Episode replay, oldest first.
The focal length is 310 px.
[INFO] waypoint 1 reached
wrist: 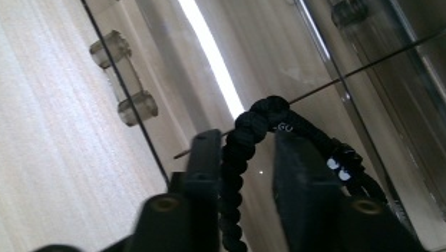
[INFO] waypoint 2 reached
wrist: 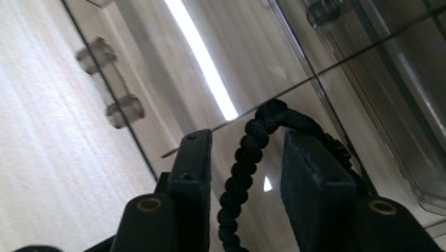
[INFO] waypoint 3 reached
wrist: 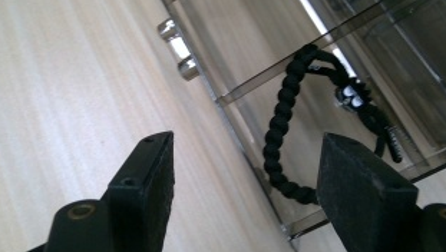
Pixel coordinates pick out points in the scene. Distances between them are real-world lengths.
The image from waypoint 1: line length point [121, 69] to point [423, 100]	13.4 cm
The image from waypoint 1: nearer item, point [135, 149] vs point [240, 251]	point [240, 251]
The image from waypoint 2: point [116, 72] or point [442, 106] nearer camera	point [116, 72]
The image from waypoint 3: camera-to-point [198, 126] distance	18.6 cm
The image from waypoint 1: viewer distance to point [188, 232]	6.0 cm
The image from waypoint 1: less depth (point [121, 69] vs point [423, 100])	point [121, 69]
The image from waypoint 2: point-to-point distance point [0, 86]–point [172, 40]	8.9 cm
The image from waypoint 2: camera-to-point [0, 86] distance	15.2 cm
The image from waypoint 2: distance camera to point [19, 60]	15.2 cm
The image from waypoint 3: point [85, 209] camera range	6.5 cm
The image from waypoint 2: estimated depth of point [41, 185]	15.1 cm
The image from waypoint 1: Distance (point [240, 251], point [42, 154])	11.1 cm
